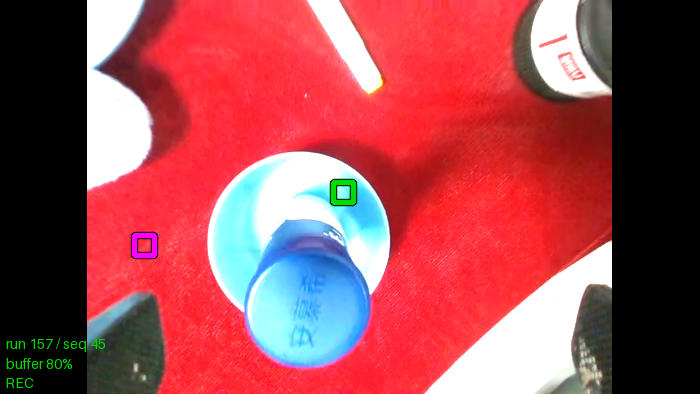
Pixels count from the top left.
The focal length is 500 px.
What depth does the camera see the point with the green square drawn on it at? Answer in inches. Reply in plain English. 14.4 inches or so.
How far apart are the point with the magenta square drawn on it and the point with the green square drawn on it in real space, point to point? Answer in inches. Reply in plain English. It's about 5.8 inches.
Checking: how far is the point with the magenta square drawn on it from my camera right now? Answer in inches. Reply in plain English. Maybe 14.2 inches.
